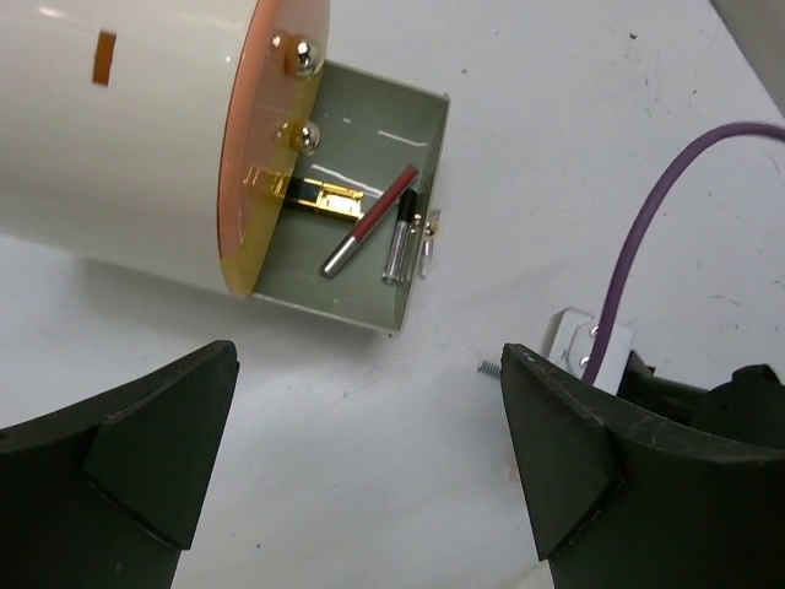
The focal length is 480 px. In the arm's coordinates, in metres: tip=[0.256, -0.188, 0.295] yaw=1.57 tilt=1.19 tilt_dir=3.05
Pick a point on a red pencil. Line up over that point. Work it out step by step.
Red pencil: pixel (341, 254)
Going straight down, the gripper lands at: (310, 413)
Offset right in the image ≈ 0.018 m
Offset up in the image ≈ 0.131 m
Image right, in the arm's axes = (cos(yaw), sin(yaw)) = (cos(1.57), sin(1.57)) = (0.001, 1.000)
Image up, in the arm's axes = (-sin(yaw), cos(yaw)) = (-1.000, 0.001)
Move = offset right * image right + offset up * image up = 0.018 * (0.001, 1.000) + 0.131 * (-1.000, 0.001) = (-0.131, 0.018) m
Goal = tip + move = (0.256, -0.188) + (-0.131, 0.018) = (0.125, -0.170) m
Length of the move = sqrt((-0.131)^2 + 0.018^2) = 0.132 m
Lined up before moving (within 0.02 m)? 0.132 >= 0.02, so no
